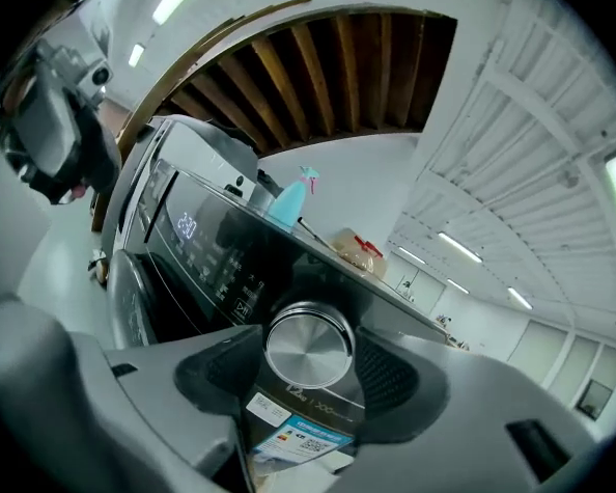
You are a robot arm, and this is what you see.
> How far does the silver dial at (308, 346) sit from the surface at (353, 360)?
About 3.0cm apart.
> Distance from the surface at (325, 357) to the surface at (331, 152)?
I get 195.1cm.
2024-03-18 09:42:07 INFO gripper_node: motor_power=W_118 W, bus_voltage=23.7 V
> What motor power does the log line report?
W_118 W
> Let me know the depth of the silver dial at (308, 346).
That's 8.6cm.
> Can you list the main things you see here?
A dark appliance with a round knob, a spray bottle, a bag with a red part, a gripper, slatted woodwork and ceiling lights.
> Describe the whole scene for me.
A wide-angle, tilted view shows a gripper in front of the control panel of a dark appliance, with a few items resting on top. Behind it is a bright white room with a ribbed ceiling and strip lights. A curved structure with wooden slats is at the top of the picture.
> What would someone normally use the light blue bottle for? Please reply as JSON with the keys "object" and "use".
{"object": "spray bottle", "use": "spraying liquid, such as a cleaner or water"}
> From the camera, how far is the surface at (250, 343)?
It's 7.5cm away.
